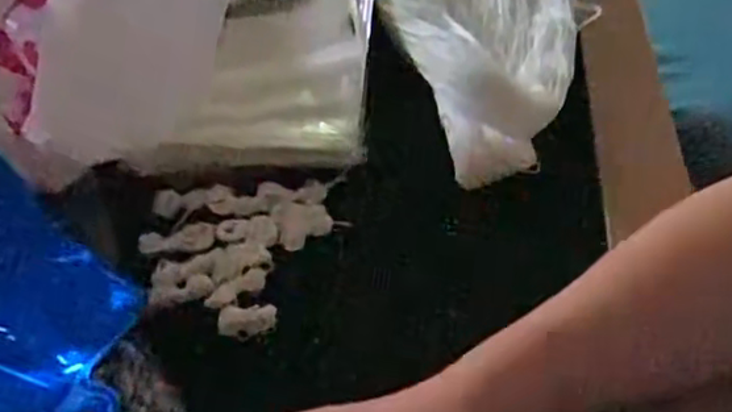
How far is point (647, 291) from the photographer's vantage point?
1.173 feet

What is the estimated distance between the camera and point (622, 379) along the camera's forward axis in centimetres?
34.8

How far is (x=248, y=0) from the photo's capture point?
588mm

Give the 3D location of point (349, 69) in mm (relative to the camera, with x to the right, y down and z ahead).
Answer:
(-8, -88, 518)

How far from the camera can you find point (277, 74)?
1.759 feet

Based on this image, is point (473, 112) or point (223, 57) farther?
point (223, 57)

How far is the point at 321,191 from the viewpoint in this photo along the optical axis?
1.613ft

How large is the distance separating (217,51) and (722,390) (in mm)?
385

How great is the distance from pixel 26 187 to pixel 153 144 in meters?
0.076

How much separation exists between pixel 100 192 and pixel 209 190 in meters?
0.061

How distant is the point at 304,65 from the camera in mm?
537

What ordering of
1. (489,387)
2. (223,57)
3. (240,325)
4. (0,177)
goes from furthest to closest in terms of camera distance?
1. (223,57)
2. (0,177)
3. (240,325)
4. (489,387)

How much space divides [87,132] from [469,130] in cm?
22.4

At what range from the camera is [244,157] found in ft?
1.640

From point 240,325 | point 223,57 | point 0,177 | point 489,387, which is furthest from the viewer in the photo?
point 223,57

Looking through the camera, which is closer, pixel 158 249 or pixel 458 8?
pixel 158 249

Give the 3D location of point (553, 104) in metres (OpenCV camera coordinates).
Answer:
(0.116, -0.063, 0.478)

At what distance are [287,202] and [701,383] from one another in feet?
0.861

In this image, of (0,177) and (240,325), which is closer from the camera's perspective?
(240,325)

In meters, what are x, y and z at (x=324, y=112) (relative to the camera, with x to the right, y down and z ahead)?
(-0.023, -0.057, 0.497)

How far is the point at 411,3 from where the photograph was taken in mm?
553

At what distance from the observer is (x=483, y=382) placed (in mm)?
342

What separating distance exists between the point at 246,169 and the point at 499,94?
0.162 meters
